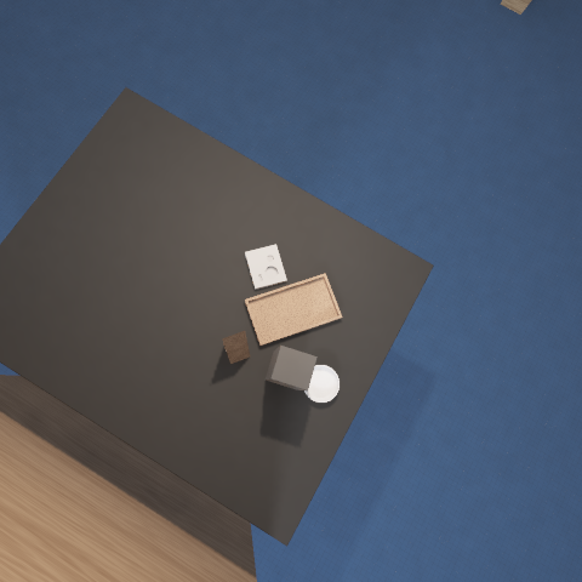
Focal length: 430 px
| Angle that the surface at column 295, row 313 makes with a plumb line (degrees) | 90 |
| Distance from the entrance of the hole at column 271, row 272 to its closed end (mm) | 10 |
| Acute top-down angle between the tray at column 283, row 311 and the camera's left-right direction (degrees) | 20 |
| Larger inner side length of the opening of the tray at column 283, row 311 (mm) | 169 |
